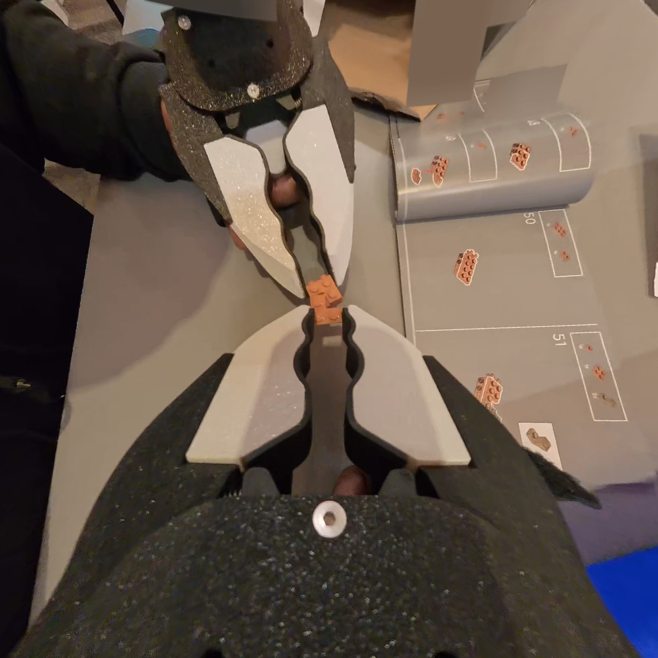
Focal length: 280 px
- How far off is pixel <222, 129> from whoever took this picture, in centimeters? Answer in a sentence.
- Seen from the camera, pixel <222, 129> lies at a depth of 14.8 cm.
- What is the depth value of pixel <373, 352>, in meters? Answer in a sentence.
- The distance between the lens and pixel <373, 352> is 0.097 m.
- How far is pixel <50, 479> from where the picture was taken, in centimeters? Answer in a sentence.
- From where the picture was taken, pixel <50, 479> is about 20.4 cm away.
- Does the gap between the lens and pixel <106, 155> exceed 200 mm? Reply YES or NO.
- YES
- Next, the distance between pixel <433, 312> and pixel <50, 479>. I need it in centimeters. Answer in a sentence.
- A straight line from pixel <433, 312> to pixel <50, 479> would be 30.6 cm long.
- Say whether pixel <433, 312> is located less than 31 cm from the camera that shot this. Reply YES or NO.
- YES
